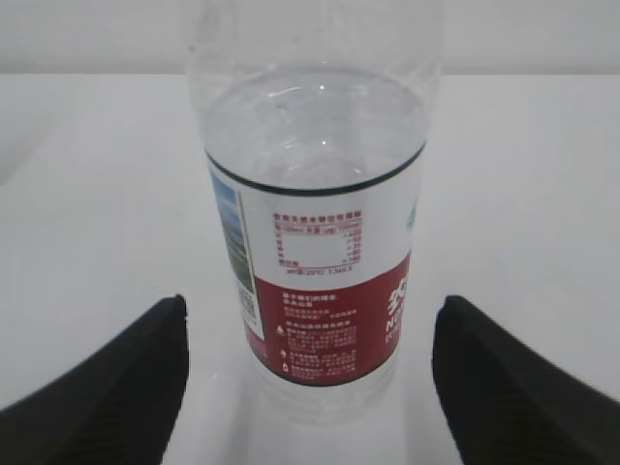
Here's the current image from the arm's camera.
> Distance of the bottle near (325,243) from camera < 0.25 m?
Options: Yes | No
Yes
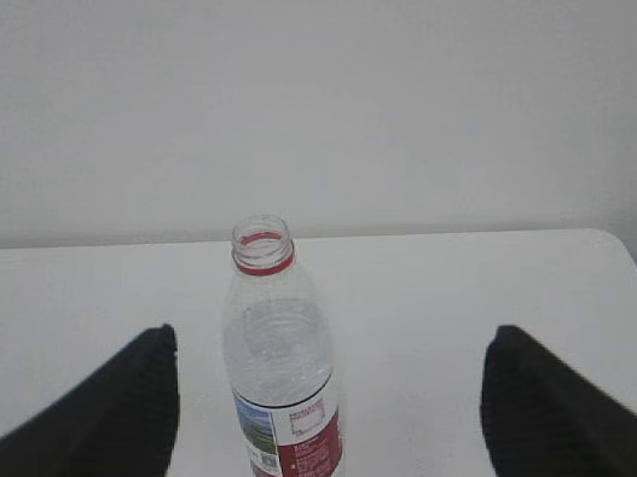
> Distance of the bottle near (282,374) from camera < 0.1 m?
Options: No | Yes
No
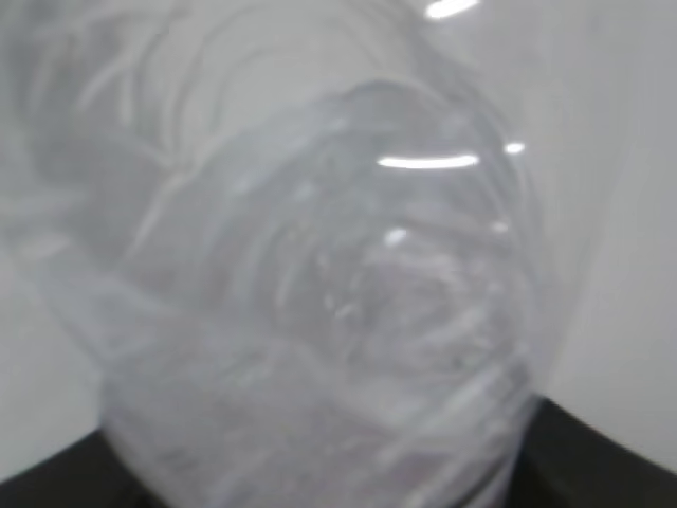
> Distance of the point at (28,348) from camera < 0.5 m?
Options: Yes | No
Yes
